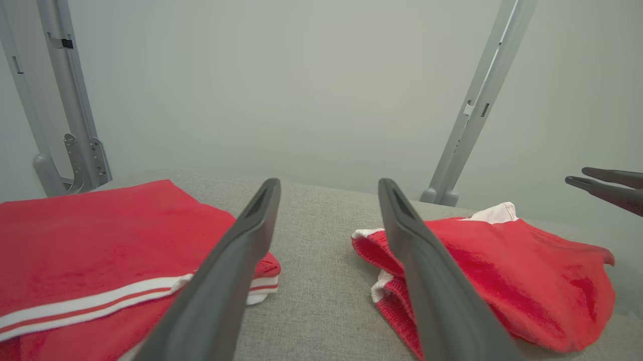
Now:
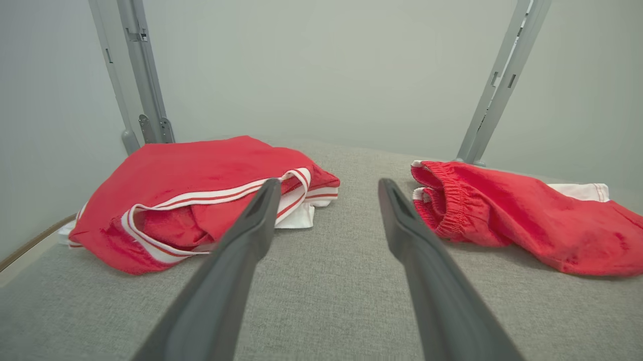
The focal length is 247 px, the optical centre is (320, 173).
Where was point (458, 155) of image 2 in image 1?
[430, 185]
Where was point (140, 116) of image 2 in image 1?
[66, 136]
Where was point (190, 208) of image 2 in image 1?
[18, 342]
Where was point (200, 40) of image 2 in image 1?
[138, 50]
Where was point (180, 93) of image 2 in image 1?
[114, 109]
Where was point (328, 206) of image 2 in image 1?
[264, 301]
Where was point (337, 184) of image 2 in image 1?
[276, 271]
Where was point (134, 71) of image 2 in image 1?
[58, 83]
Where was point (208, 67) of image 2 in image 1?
[148, 81]
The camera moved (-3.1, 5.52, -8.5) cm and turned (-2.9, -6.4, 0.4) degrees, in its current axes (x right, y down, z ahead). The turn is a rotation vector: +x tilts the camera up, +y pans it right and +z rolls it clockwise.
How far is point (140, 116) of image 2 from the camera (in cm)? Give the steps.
In image 1: (66, 136)
Lens distortion: too large to triangulate
Depth by eye ≈ 79.5 cm
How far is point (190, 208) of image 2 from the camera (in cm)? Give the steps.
In image 1: (18, 342)
Lens distortion: too large to triangulate
Depth by eye ≈ 23.2 cm
